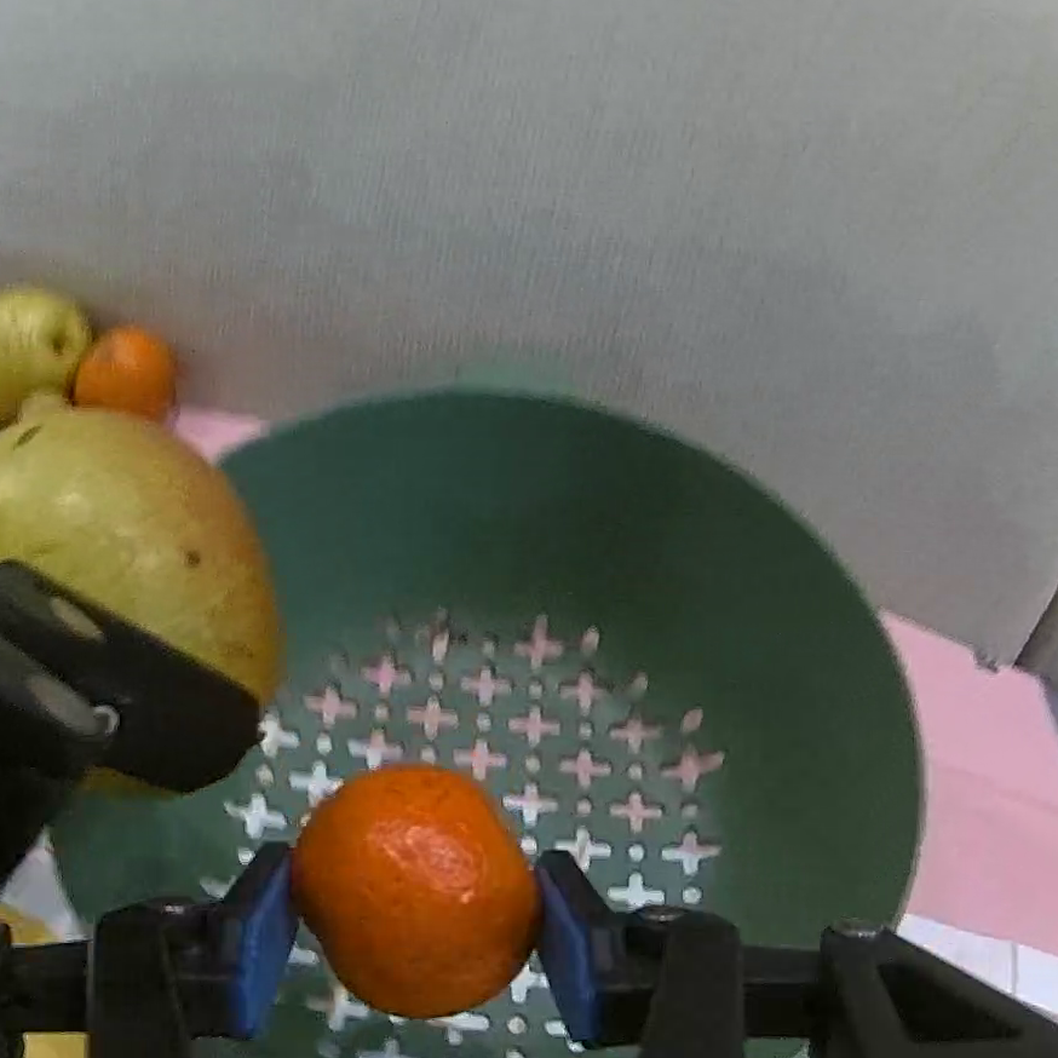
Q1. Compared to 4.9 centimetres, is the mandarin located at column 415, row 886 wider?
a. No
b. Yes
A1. a

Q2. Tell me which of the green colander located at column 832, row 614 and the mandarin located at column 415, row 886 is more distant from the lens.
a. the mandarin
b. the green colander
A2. b

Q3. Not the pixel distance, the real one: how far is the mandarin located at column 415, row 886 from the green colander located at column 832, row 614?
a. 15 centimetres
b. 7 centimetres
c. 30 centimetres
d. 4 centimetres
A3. a

